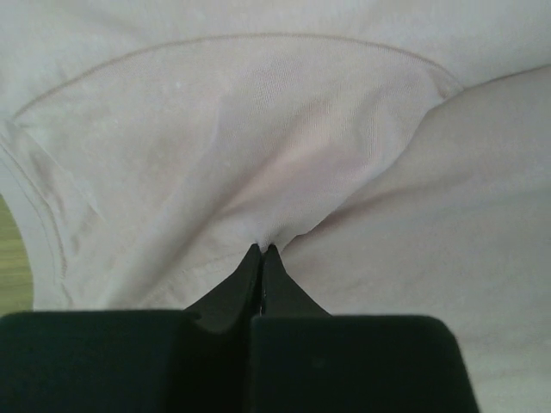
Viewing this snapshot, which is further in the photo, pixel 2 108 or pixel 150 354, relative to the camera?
pixel 2 108

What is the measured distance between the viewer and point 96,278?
21.2cm

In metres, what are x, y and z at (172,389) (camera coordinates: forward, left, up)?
(0.032, 0.010, -0.017)

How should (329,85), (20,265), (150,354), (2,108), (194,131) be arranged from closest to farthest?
1. (150,354)
2. (329,85)
3. (194,131)
4. (2,108)
5. (20,265)

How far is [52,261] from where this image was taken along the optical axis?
217 mm

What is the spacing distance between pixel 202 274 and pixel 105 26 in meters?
0.139

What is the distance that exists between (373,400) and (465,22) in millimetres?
150

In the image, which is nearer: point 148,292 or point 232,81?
point 232,81

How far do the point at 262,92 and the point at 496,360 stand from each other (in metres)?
0.176

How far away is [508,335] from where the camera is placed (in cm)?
16.4

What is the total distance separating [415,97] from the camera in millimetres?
139

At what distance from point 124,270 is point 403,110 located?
0.175 m

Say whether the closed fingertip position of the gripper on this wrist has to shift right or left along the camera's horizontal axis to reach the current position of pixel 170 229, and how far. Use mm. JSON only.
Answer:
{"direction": "left", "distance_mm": 53}

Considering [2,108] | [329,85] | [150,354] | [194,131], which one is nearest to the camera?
[150,354]

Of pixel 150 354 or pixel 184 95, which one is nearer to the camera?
pixel 150 354

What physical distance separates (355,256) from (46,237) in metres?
0.192

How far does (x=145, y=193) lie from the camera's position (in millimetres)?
186

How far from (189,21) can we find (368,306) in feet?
0.545

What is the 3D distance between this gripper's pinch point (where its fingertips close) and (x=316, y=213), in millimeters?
31

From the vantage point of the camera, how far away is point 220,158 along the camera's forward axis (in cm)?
16.6

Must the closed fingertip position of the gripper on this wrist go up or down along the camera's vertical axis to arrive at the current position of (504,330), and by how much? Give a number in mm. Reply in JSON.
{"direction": "down", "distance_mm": 42}

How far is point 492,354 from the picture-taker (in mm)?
168

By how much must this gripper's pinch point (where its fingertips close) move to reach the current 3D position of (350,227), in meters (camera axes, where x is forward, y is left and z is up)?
(0.017, -0.042, 0.008)

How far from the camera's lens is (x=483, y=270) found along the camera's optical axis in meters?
0.158

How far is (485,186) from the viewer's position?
0.148 metres

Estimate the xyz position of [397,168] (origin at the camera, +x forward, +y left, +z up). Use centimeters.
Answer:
(15.4, -5.5, 2.0)

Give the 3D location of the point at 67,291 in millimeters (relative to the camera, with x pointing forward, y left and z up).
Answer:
(222, 140, -53)
